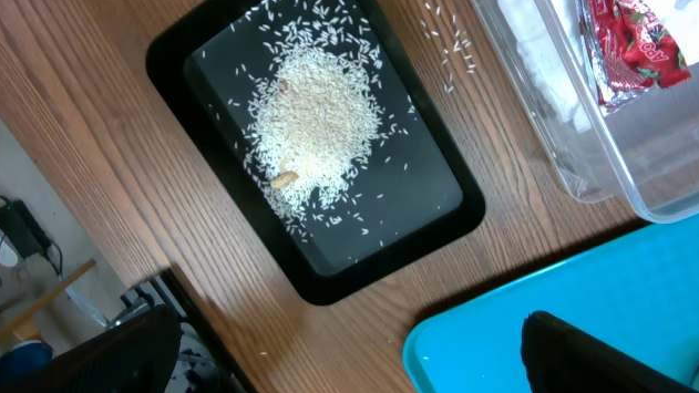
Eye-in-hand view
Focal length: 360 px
the spot at pixel (603, 246) depth value: 336 millimeters
the spot at pixel (686, 373) depth estimate: 366 millimeters
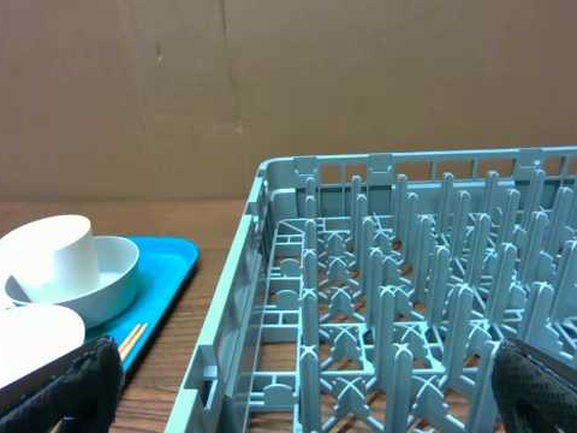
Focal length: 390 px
the spot at pixel (332, 61) depth value: 542 millimeters
the spot at pixel (423, 381) depth estimate: 254 millimeters
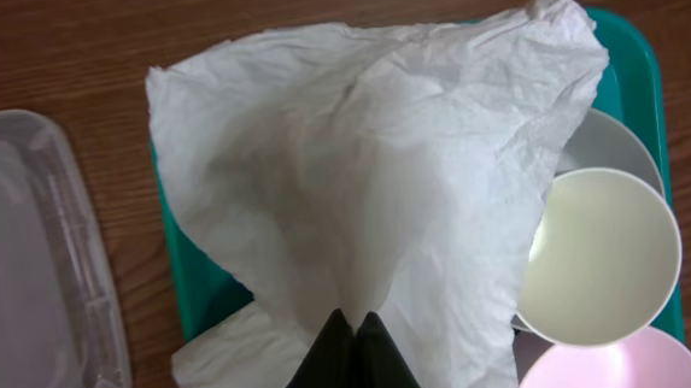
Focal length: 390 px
the spot at pixel (223, 324) depth value: 221 millimeters
the spot at pixel (100, 35) depth estimate: 233 millimeters
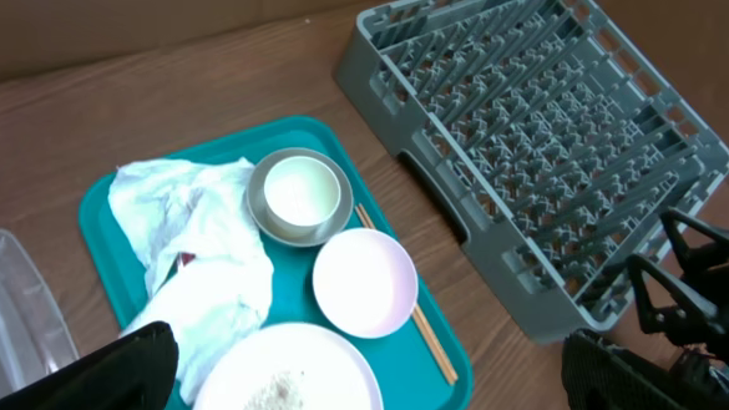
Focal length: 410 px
the spot at pixel (211, 101) depth value: 522 millimeters
the spot at pixel (303, 60) depth estimate: 595 millimeters
